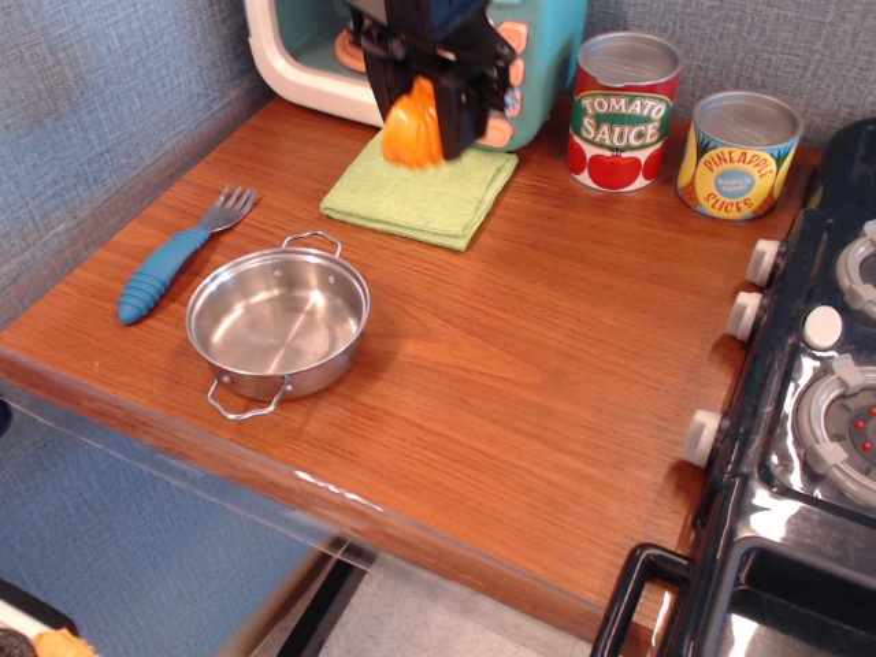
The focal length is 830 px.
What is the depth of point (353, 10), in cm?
40.6
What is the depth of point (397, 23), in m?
0.375
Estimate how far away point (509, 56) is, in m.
0.357
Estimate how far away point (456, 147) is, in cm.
40.5
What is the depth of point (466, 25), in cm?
37.3
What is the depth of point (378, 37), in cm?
39.8
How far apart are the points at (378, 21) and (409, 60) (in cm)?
2.4
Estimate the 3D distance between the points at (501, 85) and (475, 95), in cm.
1.7
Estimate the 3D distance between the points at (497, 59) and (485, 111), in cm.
5.2
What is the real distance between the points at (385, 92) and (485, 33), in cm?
6.7
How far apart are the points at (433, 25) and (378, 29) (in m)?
0.044
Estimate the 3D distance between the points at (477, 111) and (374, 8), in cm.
6.8
